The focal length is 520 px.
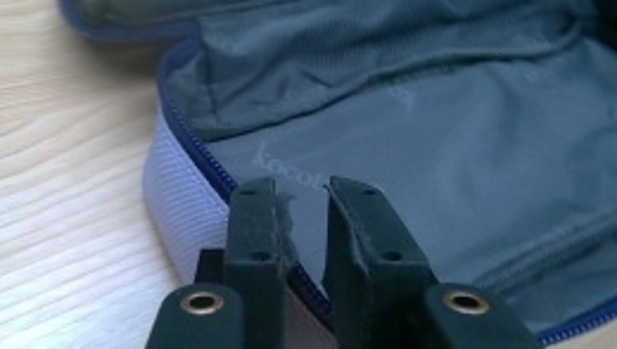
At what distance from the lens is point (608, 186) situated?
20.3 centimetres

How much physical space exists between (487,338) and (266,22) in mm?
160

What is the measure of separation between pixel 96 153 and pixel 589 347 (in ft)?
0.55

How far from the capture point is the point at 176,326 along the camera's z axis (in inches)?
2.54

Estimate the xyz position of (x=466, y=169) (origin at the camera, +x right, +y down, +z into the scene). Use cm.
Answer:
(5.8, -0.2, 19.8)

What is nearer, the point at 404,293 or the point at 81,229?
the point at 404,293

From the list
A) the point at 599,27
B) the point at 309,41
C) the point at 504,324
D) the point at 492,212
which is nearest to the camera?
the point at 504,324

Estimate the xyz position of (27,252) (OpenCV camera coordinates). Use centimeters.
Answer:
(-8.5, 2.4, 14.7)

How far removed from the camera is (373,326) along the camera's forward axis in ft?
0.26

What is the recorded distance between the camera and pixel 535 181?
0.20 metres

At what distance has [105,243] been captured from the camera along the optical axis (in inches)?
6.06

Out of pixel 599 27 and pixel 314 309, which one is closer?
pixel 314 309

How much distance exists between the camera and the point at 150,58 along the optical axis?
0.679 ft

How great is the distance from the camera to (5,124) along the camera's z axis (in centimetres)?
17.4

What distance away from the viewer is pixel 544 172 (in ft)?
0.67

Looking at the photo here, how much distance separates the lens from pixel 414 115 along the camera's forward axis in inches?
8.43

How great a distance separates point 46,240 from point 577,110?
21.4 cm

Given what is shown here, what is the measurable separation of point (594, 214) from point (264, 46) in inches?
5.27

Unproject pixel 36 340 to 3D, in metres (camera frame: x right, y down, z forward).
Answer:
(-0.075, 0.046, 0.132)

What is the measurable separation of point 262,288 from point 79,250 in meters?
0.10

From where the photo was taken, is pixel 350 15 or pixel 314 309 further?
pixel 350 15

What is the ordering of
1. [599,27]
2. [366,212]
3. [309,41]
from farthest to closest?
[599,27]
[309,41]
[366,212]
